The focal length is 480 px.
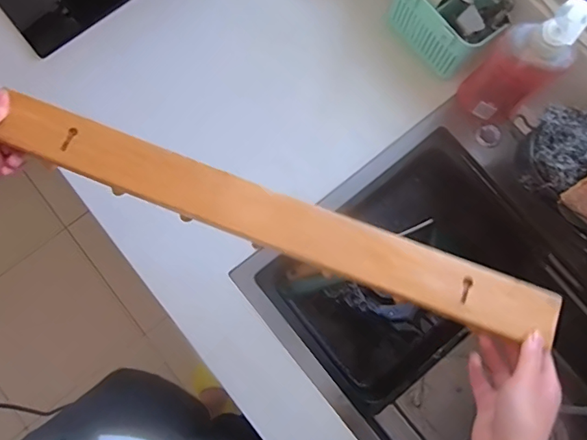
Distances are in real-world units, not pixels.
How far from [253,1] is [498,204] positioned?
51.4cm

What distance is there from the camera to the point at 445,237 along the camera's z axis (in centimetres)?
75.2

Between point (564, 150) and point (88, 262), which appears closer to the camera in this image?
point (564, 150)

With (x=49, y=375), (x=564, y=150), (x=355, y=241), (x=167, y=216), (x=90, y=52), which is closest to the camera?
(x=355, y=241)

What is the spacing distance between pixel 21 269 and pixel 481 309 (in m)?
1.272

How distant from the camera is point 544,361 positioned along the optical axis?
1.463 ft

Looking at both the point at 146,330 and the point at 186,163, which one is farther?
the point at 146,330

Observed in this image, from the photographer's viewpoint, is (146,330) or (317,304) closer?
(317,304)

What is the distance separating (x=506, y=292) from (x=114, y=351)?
3.781ft

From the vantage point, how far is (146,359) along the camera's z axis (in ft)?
4.315

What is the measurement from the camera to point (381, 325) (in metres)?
0.735

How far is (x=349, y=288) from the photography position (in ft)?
2.423

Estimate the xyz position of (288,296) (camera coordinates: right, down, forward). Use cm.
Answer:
(-0.8, 11.7, 72.6)

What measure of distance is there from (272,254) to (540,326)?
33.1 cm

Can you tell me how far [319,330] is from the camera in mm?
733

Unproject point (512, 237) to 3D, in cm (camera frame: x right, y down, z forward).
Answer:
(32.2, 2.6, 70.9)

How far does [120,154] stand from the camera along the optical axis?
477mm

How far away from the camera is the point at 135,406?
2.049ft

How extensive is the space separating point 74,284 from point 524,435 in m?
1.247

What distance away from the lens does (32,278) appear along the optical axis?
4.332ft

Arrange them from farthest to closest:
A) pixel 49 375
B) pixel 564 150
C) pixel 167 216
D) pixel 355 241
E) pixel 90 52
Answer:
pixel 49 375 > pixel 90 52 > pixel 167 216 > pixel 564 150 > pixel 355 241

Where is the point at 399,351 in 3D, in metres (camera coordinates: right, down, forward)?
(0.161, 0.202, 0.734)

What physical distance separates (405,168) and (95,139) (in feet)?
1.485
